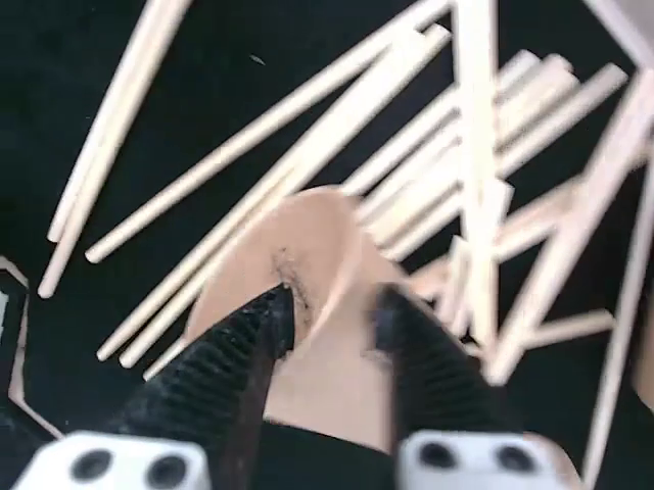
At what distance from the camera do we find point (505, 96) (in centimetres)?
18.2

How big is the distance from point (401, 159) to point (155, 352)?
0.141m

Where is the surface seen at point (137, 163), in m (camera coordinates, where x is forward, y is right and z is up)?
(0.193, -0.076, 0.031)

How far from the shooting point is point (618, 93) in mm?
182

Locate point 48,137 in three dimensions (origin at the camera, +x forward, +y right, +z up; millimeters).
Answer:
(189, -110, 41)

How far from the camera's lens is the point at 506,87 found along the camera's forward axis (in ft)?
0.594

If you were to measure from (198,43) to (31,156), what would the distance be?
0.084m

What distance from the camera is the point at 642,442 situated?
0.744ft

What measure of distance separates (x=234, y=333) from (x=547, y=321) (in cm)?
15.5

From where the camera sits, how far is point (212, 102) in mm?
185

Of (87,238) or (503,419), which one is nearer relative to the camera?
(503,419)

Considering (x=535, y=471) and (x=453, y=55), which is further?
(x=453, y=55)

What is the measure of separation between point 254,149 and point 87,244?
0.085 meters

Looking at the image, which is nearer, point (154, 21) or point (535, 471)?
point (535, 471)

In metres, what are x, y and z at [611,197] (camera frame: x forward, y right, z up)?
(0.193, 0.120, 0.017)

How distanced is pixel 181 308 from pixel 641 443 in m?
0.232

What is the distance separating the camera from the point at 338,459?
22.8 cm

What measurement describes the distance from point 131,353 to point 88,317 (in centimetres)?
2.5

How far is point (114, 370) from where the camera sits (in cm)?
21.9

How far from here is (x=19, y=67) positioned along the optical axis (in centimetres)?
18.0

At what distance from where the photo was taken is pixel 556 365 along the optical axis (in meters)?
0.215
